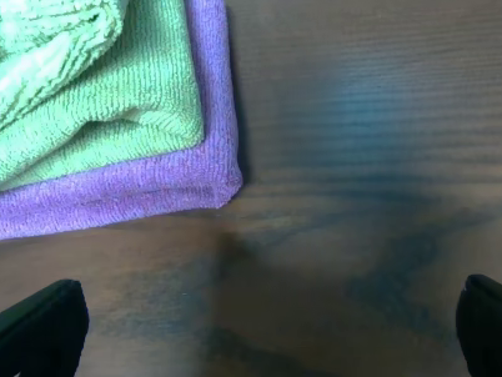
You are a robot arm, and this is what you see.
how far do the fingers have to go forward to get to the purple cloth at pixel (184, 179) 0.075 m
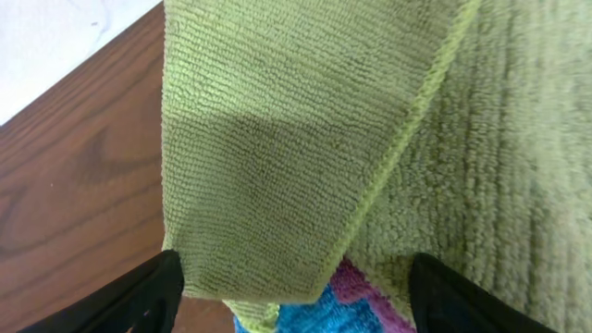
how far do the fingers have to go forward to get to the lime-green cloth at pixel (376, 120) 0.012 m
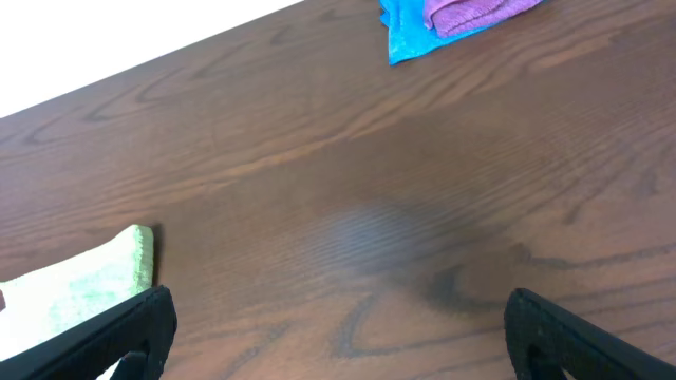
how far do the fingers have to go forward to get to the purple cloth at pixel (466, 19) 0.410 m
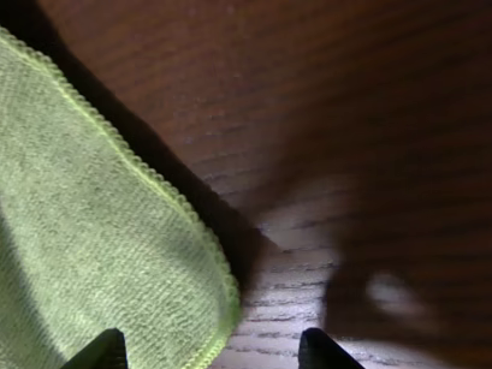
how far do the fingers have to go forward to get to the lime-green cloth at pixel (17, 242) 0.054 m
